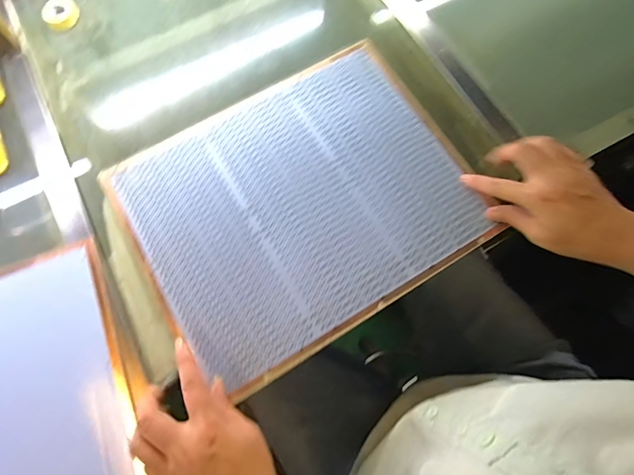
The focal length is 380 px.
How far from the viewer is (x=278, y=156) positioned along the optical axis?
45.2cm

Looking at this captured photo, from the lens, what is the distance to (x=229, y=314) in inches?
15.83

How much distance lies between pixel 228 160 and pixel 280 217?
96mm

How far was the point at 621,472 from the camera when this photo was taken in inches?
8.74

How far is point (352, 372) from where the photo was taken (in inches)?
22.12

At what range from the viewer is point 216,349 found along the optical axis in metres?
0.393

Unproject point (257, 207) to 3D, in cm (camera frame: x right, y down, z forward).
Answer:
(-6.8, -3.5, 43.3)

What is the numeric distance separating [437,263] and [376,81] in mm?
242

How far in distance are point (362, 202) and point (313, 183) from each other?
6.1cm

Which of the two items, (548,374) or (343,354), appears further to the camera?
(343,354)

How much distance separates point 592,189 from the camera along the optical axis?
0.376 metres

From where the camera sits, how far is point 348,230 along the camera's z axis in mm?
429

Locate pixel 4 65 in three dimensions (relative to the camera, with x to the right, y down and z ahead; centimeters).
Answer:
(-40.3, -22.3, 46.5)

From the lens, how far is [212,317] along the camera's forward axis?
40.1 cm

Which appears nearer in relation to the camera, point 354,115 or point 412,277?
point 412,277

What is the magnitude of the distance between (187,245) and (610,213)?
0.418m

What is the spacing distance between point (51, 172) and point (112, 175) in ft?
0.235

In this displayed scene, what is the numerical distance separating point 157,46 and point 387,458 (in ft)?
1.852

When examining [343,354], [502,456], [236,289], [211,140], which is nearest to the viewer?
[502,456]

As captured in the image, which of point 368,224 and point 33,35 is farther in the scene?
point 33,35

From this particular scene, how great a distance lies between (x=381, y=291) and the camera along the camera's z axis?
16.34 inches

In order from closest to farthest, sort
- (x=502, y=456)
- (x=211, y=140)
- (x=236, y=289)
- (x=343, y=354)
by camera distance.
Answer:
(x=502, y=456), (x=236, y=289), (x=211, y=140), (x=343, y=354)

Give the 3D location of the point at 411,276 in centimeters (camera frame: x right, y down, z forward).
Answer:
(10.2, 4.1, 42.1)
